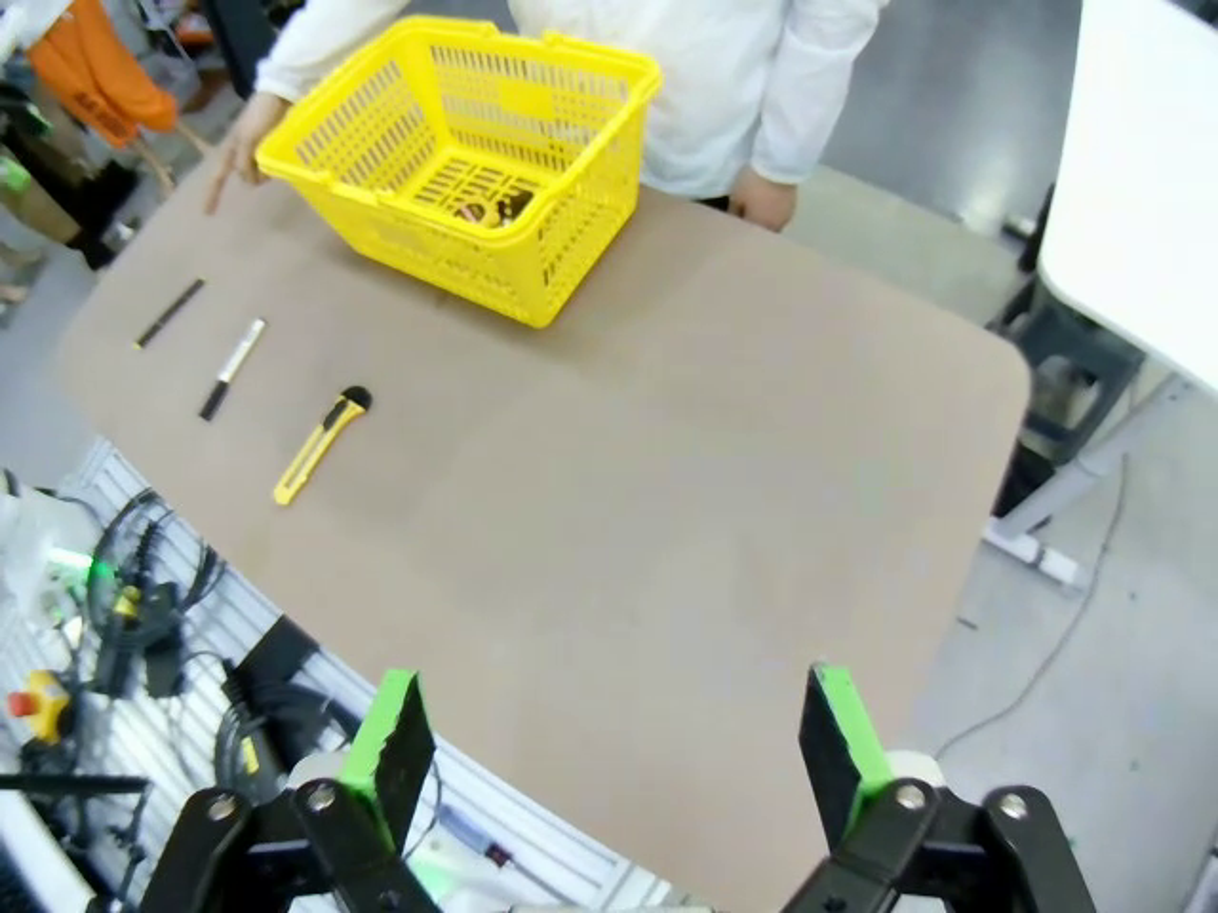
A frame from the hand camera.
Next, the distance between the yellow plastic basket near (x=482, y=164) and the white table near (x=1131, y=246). Roughly 82.6 centimetres.
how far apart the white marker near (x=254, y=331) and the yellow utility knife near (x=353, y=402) Roughly 19.6 centimetres.
